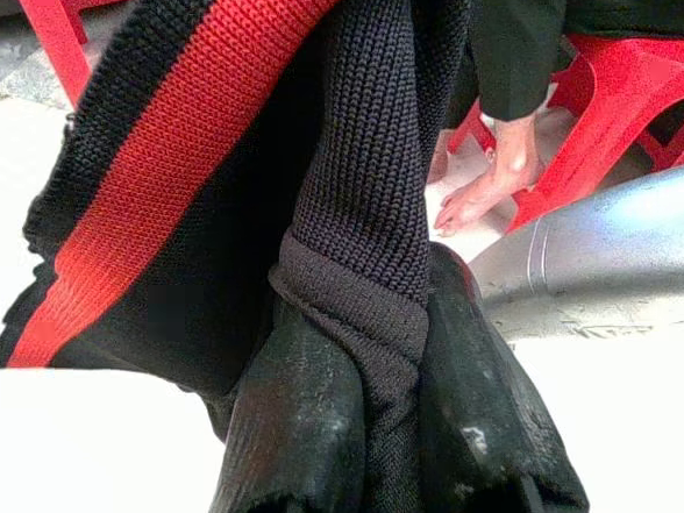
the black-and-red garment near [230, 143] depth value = 6.5 centimetres.
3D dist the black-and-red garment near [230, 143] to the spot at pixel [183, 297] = 3.2 centimetres.
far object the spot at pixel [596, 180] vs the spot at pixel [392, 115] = The spot at pixel [596, 180].
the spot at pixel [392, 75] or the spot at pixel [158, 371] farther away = The spot at pixel [158, 371].
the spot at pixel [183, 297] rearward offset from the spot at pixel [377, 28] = 2.5 centimetres.
